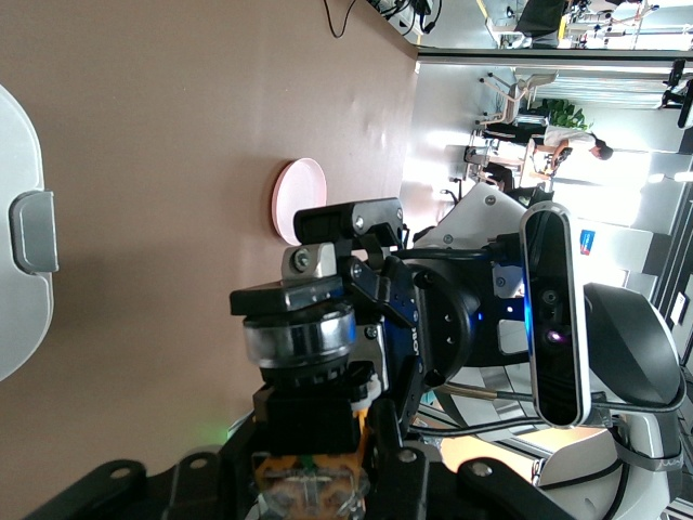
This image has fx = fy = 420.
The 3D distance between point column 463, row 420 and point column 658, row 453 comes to 0.182 metres.
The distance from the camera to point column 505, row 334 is 0.244 metres.
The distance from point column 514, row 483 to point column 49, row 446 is 0.596 metres.
